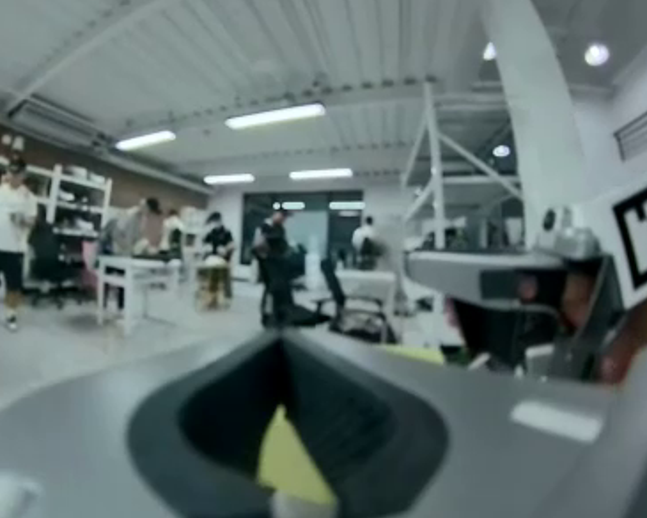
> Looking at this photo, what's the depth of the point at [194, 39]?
5.7 ft
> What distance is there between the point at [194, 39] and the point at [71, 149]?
11.2 ft
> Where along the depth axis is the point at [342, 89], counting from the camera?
9.1 ft
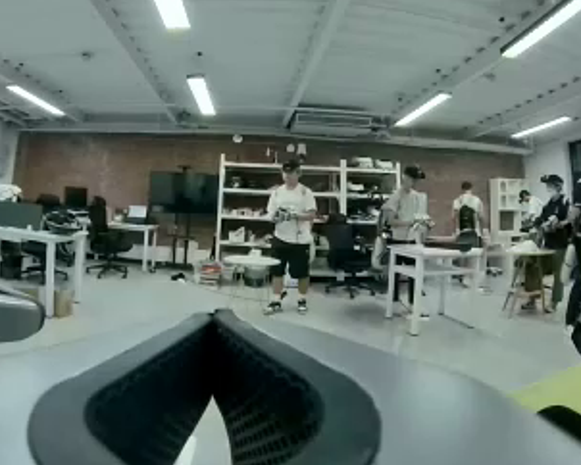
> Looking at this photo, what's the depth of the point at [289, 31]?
8.3 ft
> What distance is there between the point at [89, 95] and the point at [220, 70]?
7.5 ft
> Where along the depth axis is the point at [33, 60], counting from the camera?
7.5 ft
